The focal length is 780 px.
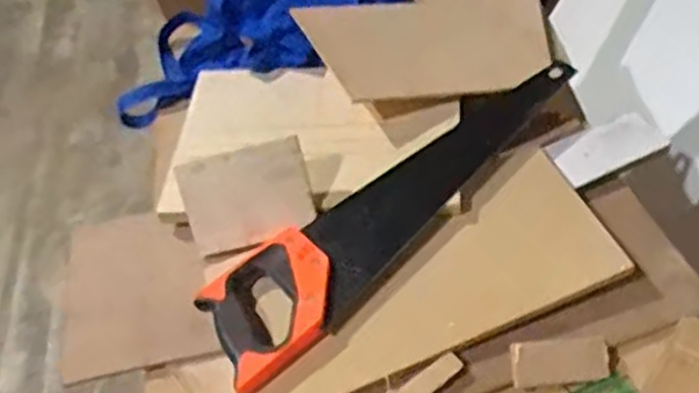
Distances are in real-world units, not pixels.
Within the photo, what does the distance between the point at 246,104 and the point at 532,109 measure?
0.343 m

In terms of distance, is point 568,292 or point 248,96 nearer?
point 568,292

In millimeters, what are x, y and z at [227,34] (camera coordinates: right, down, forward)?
(-154, -210, 1053)

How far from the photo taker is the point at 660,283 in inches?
30.84

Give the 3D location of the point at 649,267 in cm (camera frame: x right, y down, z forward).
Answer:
(32.2, 7.5, 80.1)

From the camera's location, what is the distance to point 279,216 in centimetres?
85.0

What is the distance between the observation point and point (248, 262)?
81.0 cm

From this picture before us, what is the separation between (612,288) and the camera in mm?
771

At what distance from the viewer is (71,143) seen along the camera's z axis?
2.340 metres

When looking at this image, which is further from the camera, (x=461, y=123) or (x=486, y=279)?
(x=461, y=123)

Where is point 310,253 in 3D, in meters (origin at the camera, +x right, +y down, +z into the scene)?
(-0.038, 0.057, 0.791)

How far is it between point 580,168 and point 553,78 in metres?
0.125

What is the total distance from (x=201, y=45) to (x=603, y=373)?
0.666 metres

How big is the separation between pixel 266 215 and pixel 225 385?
190 mm

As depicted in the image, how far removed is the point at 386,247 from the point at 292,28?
344mm

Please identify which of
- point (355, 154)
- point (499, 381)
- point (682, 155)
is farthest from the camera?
point (682, 155)

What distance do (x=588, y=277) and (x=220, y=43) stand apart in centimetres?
57.8

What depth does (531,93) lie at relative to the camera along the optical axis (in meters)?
0.923

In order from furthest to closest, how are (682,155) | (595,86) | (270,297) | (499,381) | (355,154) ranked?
(595,86)
(682,155)
(355,154)
(270,297)
(499,381)

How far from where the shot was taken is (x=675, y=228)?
1.249 meters

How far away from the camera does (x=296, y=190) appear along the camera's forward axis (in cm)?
84.0

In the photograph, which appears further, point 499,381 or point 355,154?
point 355,154

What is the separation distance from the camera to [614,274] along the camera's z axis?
752 mm
